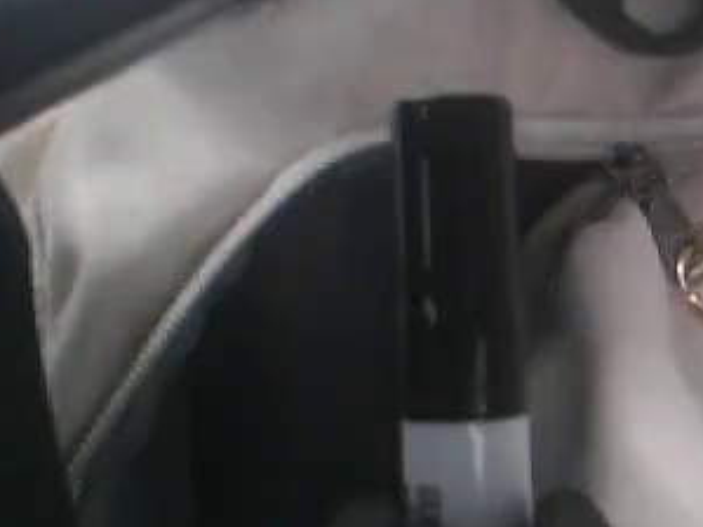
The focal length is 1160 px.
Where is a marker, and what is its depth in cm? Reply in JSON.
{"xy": [466, 469], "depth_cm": 10.8}
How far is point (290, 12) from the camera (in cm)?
21.3
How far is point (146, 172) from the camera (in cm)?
20.0
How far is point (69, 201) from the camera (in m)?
0.194
